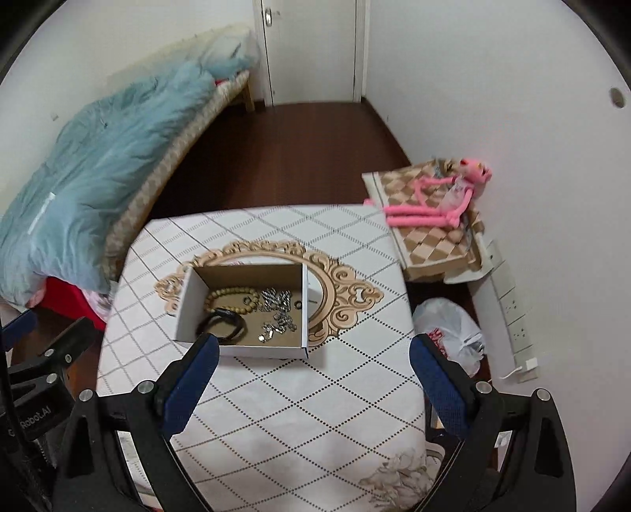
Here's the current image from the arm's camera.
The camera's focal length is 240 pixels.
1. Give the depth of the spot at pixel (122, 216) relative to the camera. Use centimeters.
The camera is 51.8 centimeters from the spot at pixel (122, 216).
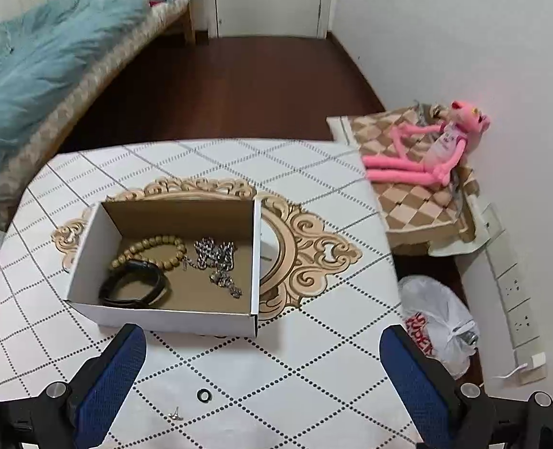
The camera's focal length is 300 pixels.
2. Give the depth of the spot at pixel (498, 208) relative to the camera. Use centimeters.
The camera is 57.4 centimeters from the spot at pixel (498, 208).
